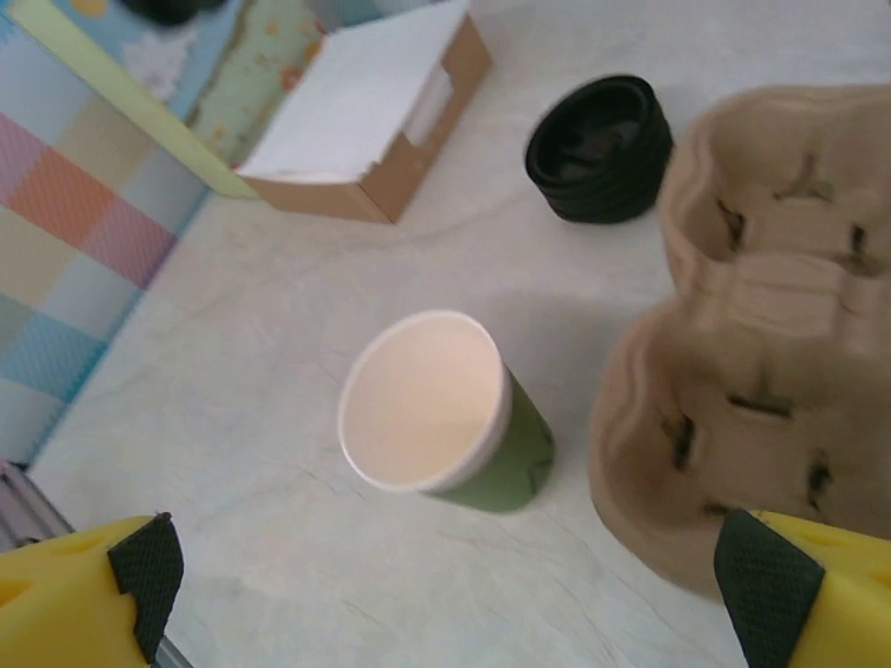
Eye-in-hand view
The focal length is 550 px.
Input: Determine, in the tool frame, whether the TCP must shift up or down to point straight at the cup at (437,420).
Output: down
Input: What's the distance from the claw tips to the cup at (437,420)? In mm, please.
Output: 189 millimetres
